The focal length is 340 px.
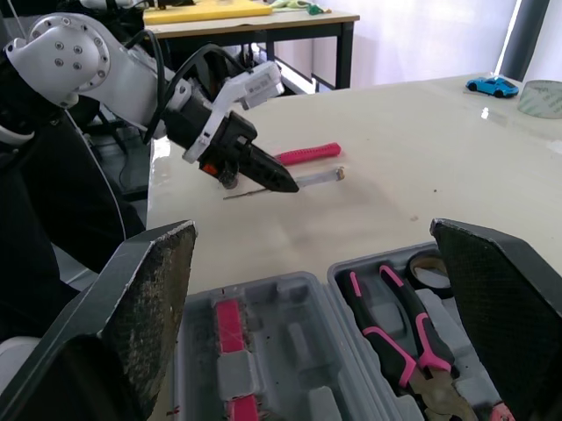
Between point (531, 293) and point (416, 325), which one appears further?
point (416, 325)

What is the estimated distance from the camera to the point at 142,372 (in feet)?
0.209

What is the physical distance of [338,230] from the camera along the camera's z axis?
1.171 feet

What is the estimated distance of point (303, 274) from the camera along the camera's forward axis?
279mm

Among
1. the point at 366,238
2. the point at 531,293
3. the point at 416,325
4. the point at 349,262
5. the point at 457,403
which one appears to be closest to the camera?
the point at 531,293

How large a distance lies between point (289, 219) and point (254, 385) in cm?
19.0

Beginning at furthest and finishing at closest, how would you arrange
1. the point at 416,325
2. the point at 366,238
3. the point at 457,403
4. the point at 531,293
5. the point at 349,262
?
the point at 366,238
the point at 349,262
the point at 416,325
the point at 457,403
the point at 531,293

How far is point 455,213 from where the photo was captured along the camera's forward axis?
37.3 centimetres

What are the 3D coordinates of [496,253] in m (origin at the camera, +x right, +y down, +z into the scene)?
(0.046, 0.009, 0.072)

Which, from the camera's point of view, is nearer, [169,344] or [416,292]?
[169,344]

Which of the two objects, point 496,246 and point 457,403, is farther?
point 457,403

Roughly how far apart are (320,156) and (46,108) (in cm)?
31.3

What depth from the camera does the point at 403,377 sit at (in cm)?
21.2

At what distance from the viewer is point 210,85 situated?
1.050 ft

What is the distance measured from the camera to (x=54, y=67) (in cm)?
27.1

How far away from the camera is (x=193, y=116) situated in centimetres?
31.3

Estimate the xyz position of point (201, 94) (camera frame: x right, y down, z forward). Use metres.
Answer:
(-0.074, -0.108, 0.319)

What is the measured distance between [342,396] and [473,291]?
16.5 cm

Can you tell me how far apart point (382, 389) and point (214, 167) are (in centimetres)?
25.1

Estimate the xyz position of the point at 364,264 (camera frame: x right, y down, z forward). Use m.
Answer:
(0.070, 0.045, 0.287)

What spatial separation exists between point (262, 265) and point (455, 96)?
61.5 cm

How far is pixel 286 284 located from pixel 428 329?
0.108m

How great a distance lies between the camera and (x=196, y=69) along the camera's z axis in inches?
12.06
